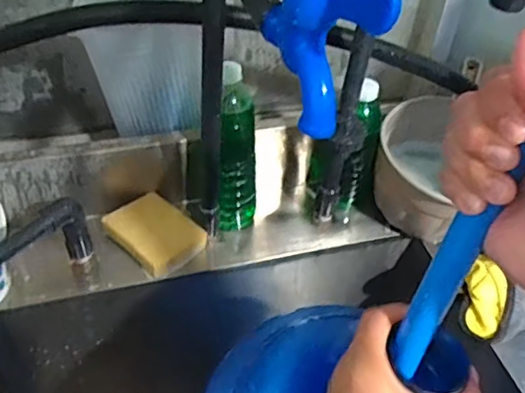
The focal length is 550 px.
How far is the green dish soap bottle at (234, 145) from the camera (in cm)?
63.9
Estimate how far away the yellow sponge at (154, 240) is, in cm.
64.5
